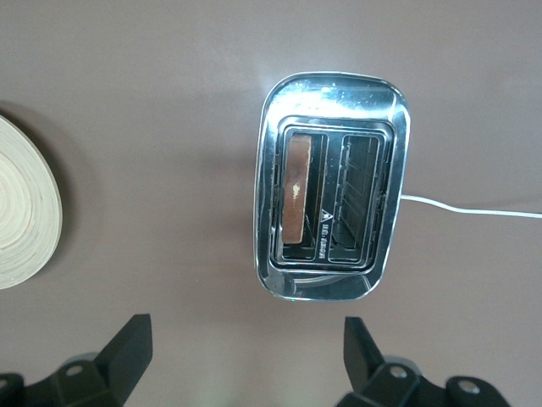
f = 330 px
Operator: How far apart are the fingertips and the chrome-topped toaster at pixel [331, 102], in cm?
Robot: Looks like 23.3cm.
